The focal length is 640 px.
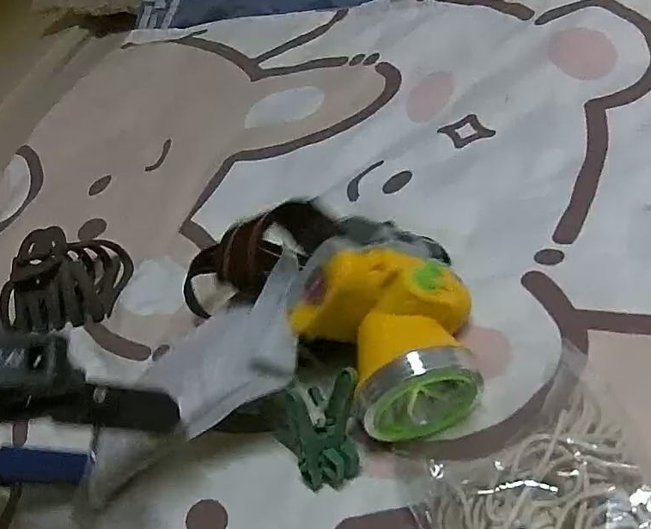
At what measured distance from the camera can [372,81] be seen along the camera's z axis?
1.458 feet

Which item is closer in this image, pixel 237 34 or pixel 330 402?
pixel 330 402

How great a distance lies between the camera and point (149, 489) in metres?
0.28

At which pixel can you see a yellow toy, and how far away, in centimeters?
(386,312), 24.3 centimeters

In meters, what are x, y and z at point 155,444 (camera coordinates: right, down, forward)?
(-0.072, 0.073, 0.253)

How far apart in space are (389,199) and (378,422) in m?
0.17

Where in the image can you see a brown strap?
(240, 258)

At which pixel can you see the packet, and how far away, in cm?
(230, 370), 25.5 cm

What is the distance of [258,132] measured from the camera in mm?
457

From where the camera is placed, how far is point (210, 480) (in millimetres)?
269

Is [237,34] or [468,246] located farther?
[237,34]

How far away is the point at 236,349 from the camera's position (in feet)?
0.85

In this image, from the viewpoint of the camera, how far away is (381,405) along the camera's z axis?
0.22 m

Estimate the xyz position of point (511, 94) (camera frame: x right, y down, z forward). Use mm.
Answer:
(112, -110, 377)

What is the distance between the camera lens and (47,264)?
14.88 inches

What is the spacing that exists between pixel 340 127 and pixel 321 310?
207mm

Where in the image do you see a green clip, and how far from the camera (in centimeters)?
[325, 440], 25.3 centimeters

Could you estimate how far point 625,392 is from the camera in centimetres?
22.9

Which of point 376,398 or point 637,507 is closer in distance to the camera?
point 637,507

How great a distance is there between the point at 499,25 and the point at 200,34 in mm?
295

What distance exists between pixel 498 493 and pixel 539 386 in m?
0.06
